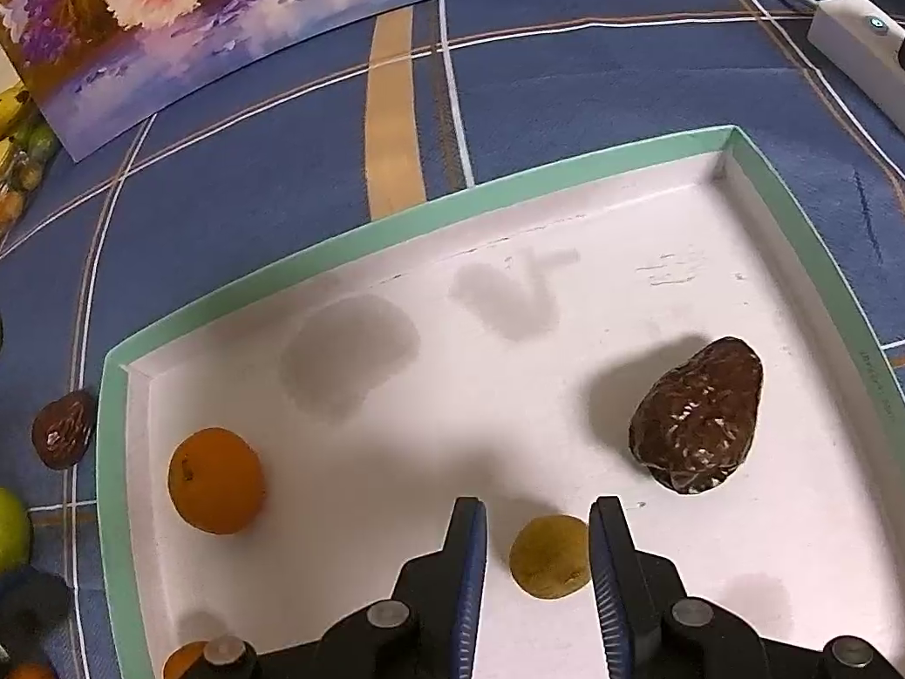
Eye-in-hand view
If the brown avocado slides right in the image, does the sideways gap between it and the small yellow-green fruit near (549, 555) get smaller?
Answer: No
Which piece, left or right, would the small yellow-green fruit near (549, 555) land in if the picture were sliced top to bottom at a point between the small yellow-green fruit near (549, 555) and the brown avocado?
Answer: Left
With y measured downward from the top of the image, whose center has the lower y number, the brown avocado or the small yellow-green fruit near (549, 555)?
Answer: The brown avocado
If you convert top-origin pixel y to y-up coordinates using y' = height - y, which has the larger y', the small yellow-green fruit near (549, 555) or the brown avocado?
Answer: The brown avocado
